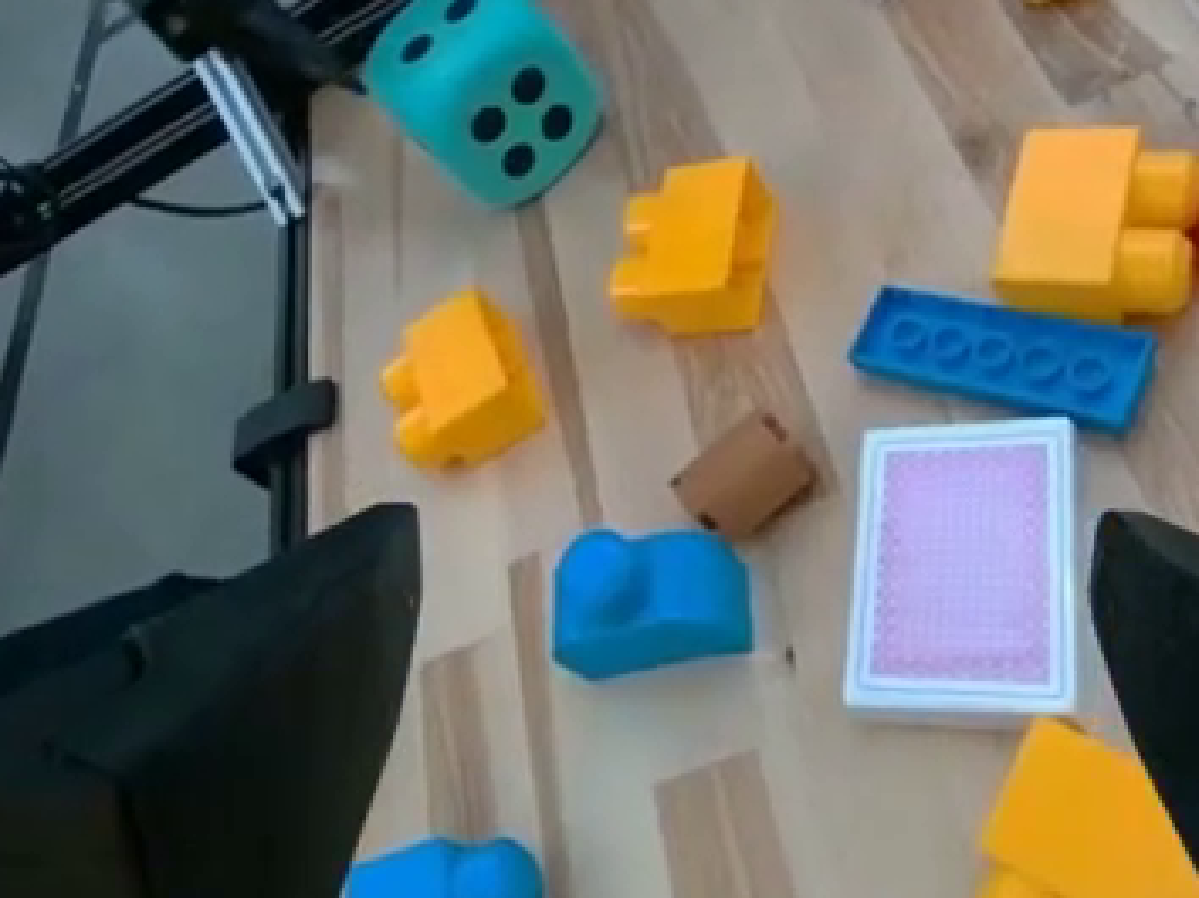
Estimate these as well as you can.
Q: If the photo were read like a map with north at the top, which of the card seen at (963, 642) or the cyan die seen at (479, 76) would be further north?
A: The cyan die
Q: To approach the cyan die seen at (479, 76) from the side facing the card seen at (963, 642), do I come in from the right or left, in the camera view?
A: Right
Q: Would sliding the card seen at (963, 642) a little rightward in the image bring it nearer to the cyan die seen at (479, 76)?
A: No
Q: If a sonar at the camera pinged, whose echo would come back last, the cyan die seen at (479, 76) or the card seen at (963, 642)?
A: The cyan die
